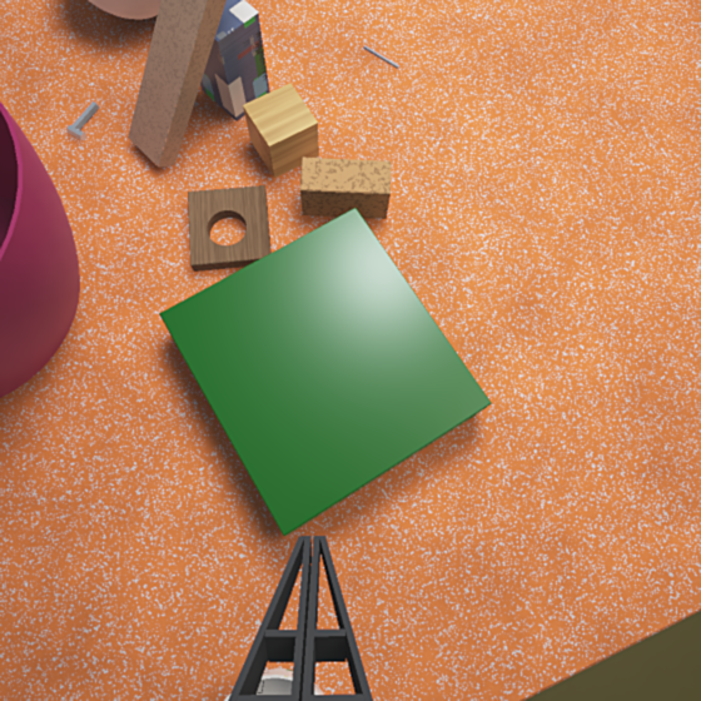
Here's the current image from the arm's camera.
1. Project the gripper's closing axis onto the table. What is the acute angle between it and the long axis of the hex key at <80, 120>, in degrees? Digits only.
59
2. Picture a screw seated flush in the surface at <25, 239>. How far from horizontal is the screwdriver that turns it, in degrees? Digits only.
1
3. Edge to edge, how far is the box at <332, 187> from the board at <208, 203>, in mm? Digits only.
28
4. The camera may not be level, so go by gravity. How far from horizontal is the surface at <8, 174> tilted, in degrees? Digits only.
73
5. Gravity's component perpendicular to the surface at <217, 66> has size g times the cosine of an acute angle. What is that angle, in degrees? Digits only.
90
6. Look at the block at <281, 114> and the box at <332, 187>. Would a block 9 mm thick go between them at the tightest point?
yes
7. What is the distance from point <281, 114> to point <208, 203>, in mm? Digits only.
91
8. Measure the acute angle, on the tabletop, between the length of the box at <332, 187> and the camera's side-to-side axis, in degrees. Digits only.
2
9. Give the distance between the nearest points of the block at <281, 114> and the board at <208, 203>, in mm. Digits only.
15
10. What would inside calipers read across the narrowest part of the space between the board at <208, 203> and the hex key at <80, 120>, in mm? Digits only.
110
